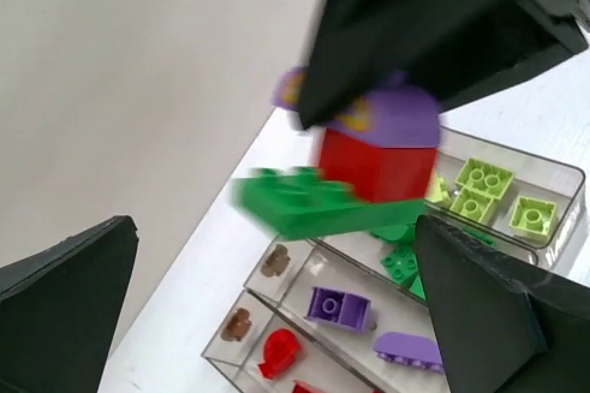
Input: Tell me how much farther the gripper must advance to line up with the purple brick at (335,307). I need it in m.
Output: 0.100 meters.
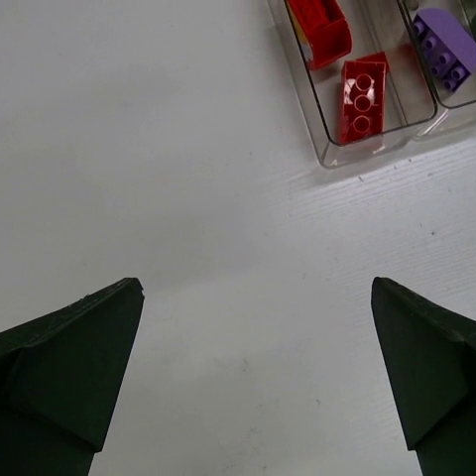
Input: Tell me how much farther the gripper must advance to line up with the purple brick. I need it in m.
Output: 0.212 meters.
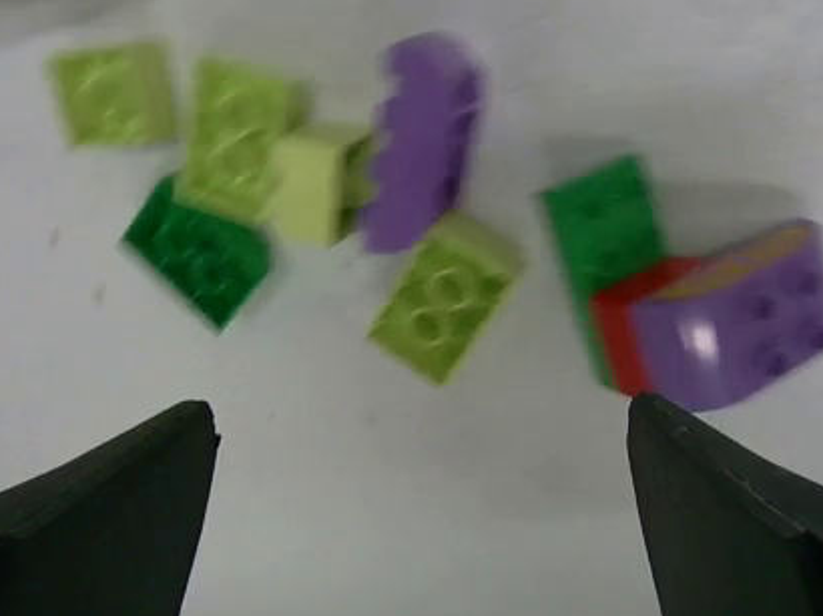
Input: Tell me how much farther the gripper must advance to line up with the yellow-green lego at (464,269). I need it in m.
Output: 0.083 meters.
